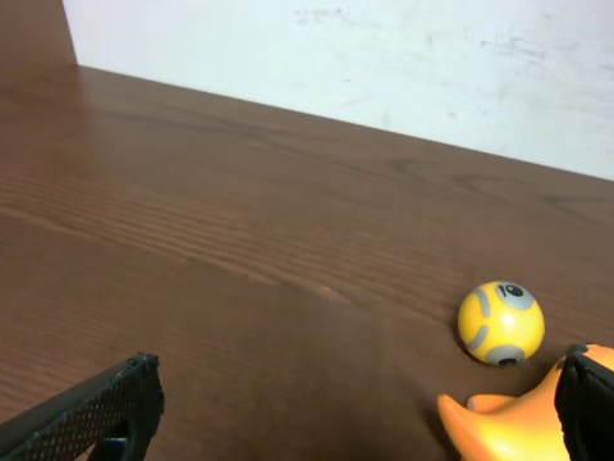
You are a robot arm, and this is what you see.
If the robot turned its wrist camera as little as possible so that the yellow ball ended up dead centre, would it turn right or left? Right.
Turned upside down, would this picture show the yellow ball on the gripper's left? Yes.
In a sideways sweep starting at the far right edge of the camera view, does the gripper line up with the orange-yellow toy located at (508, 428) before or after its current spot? Before.
